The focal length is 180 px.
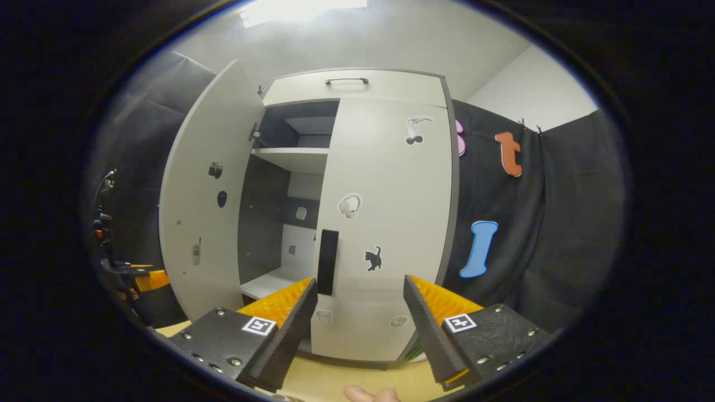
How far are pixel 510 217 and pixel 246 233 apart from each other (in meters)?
1.06

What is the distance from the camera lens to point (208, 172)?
0.884 feet

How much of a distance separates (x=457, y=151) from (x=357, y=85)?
32.0 cm

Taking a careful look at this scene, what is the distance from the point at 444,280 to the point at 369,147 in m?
0.73

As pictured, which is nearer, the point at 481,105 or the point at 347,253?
the point at 347,253

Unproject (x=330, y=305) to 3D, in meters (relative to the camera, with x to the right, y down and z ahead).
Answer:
(-0.056, 0.232, 0.310)

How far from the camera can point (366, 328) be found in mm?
304

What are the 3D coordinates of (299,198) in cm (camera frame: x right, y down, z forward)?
(-23.4, -3.1, 68.1)

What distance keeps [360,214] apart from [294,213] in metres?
0.44

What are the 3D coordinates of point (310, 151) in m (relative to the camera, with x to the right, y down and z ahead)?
(-0.113, -0.145, 0.398)

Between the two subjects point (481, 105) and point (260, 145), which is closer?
point (260, 145)

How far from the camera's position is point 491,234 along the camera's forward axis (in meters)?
0.65

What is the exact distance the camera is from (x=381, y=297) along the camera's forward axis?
30.6 cm

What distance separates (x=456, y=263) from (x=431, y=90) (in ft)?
2.49

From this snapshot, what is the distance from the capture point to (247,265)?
0.43 metres

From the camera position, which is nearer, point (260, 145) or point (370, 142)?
point (370, 142)

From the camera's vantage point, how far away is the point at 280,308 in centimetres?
9.2

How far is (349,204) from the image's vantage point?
32.4cm

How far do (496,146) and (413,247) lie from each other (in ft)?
2.57

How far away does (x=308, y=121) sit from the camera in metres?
0.53

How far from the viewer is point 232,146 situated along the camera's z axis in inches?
12.79

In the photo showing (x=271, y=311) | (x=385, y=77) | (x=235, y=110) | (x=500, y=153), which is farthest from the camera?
(x=500, y=153)

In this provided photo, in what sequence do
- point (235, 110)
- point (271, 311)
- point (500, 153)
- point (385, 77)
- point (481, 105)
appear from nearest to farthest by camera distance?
point (271, 311), point (235, 110), point (385, 77), point (500, 153), point (481, 105)
